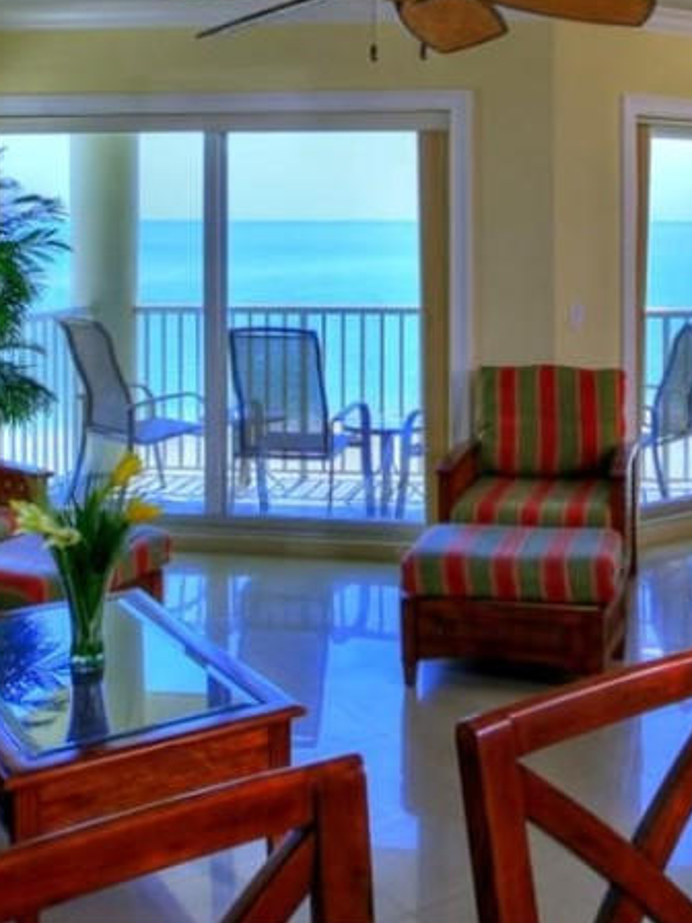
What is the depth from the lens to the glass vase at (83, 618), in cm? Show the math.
Opposite edges: (80, 570), (91, 678)
Actual size across the view ~ 25.1 cm
Apparent size = sqrt((91 - 80)**2 + (678 - 570)**2) = 109 px
Focal length ~ 1280 px
Depth = focal length * actual size / apparent size = 1280 * 25.1 / 109 = 294.8 cm
